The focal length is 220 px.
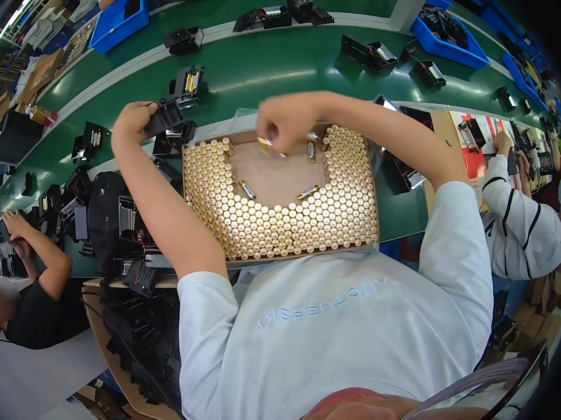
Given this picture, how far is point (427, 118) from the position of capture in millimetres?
425

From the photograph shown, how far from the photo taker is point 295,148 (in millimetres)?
461

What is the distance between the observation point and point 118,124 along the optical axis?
0.882 feet

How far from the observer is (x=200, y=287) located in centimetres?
25.7

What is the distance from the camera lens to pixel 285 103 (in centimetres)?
30.0

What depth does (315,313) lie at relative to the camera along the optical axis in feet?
0.792

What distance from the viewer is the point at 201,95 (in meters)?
0.453

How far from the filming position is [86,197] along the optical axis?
428 millimetres

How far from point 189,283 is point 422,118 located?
2.040ft

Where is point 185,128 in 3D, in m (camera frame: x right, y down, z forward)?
(-0.212, -0.190, 0.430)

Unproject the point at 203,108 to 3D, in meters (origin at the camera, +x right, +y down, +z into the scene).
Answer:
(-0.197, -0.273, 0.500)

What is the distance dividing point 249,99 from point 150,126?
259mm

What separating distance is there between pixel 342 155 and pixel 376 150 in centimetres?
9.4

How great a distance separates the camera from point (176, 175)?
0.442m

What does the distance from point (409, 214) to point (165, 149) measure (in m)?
0.600

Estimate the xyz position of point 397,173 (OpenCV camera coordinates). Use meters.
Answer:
(0.262, -0.082, 0.425)
